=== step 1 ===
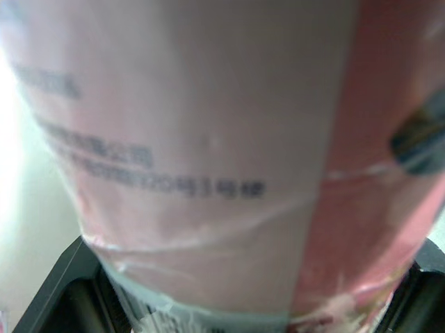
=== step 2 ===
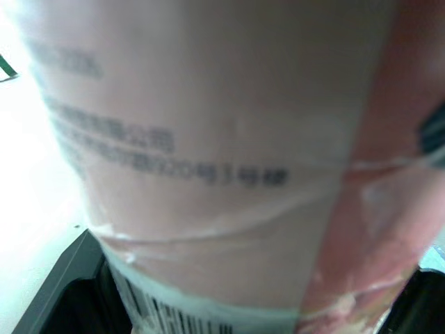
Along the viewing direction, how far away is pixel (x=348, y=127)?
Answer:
about 4.8 centimeters
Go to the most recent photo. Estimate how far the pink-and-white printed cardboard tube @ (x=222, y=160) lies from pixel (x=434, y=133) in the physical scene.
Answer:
about 4.3 centimeters
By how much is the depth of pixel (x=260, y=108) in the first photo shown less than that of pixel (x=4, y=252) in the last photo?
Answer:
2.7 centimeters
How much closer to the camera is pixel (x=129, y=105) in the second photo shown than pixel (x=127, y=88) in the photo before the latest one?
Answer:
3.0 centimeters
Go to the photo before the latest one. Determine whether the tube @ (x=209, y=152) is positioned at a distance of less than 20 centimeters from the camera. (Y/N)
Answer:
Y
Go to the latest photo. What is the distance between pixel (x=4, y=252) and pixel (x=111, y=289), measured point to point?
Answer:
about 6.9 centimeters
